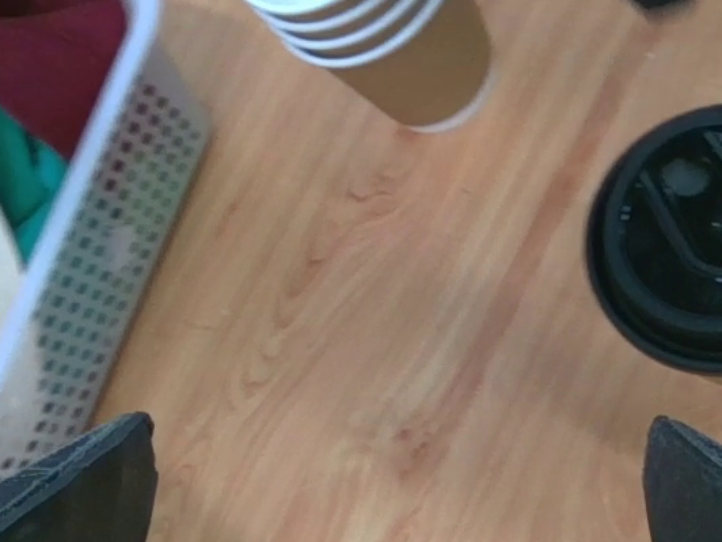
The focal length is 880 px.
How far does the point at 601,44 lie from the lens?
0.43 metres

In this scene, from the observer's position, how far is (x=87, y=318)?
1.514 feet

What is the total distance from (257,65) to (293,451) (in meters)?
0.23

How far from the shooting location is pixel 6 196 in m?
0.42

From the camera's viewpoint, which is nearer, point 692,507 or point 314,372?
point 692,507

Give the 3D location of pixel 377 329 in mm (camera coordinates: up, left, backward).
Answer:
(-30, -9, -438)

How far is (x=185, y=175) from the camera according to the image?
1.671 ft

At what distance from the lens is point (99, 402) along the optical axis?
1.659 feet

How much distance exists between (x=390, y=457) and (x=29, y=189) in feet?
0.69

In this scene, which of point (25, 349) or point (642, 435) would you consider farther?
point (25, 349)

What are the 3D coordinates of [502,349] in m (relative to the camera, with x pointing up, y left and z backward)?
(-0.037, -0.066, -0.404)

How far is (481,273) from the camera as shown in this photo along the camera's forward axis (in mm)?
422

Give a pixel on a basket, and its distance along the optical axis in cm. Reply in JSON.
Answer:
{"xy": [82, 275], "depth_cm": 44.8}

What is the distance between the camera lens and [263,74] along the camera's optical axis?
1.744 feet

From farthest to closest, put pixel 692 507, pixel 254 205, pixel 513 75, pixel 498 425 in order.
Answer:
pixel 254 205 → pixel 513 75 → pixel 498 425 → pixel 692 507

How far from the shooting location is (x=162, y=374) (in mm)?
493

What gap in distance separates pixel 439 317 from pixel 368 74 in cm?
11.8

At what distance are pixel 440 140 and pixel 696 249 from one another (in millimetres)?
207
